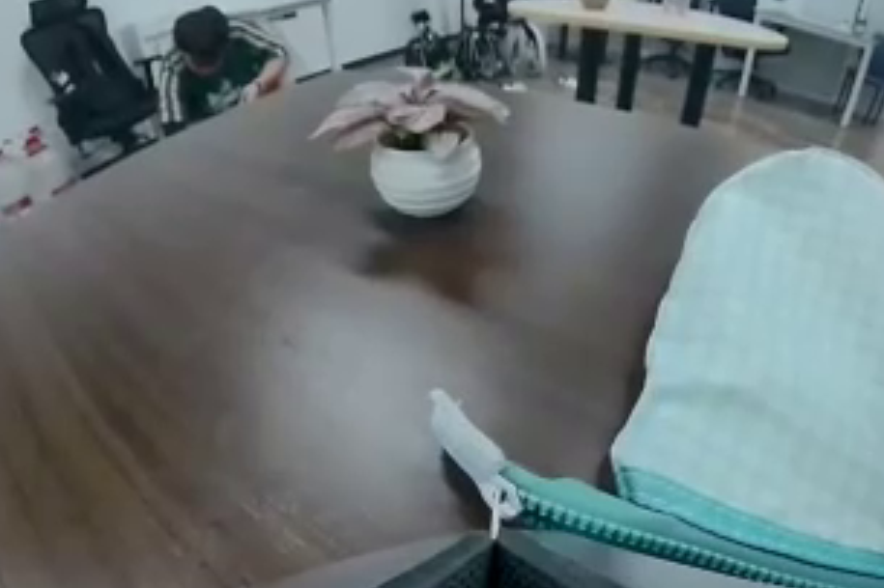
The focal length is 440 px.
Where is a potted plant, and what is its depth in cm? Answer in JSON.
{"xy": [415, 123], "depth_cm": 19.8}
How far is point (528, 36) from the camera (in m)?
3.122
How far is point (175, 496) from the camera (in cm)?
12.2
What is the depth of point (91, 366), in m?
0.160
